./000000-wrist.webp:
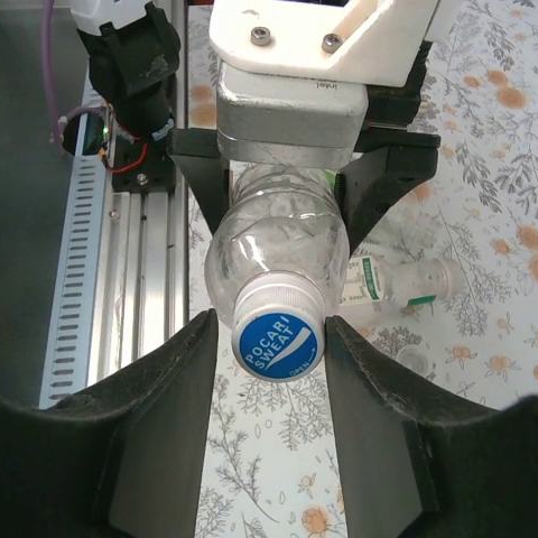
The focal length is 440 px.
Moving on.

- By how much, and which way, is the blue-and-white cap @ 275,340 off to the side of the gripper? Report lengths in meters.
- right: 0.002 metres
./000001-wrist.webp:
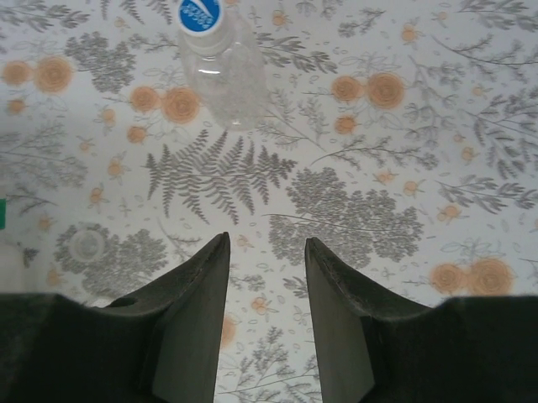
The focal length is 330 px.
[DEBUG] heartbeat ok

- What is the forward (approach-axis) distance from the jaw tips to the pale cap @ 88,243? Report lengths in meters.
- 0.105 metres
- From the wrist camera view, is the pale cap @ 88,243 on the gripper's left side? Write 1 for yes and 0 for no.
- 1
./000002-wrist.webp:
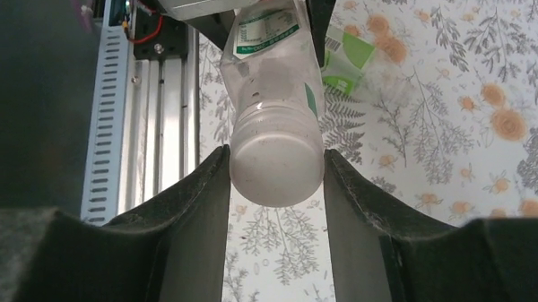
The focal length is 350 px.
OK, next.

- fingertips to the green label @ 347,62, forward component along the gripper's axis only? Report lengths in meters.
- 0.219 metres
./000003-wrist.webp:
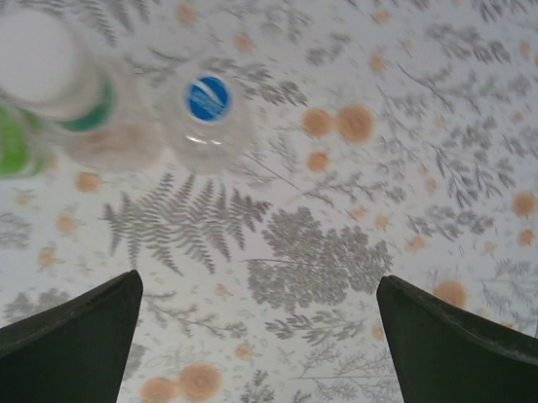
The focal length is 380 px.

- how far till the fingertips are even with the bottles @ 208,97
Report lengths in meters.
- 0.109 metres
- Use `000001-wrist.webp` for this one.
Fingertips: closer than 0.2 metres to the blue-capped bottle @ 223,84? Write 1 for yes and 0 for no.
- 1
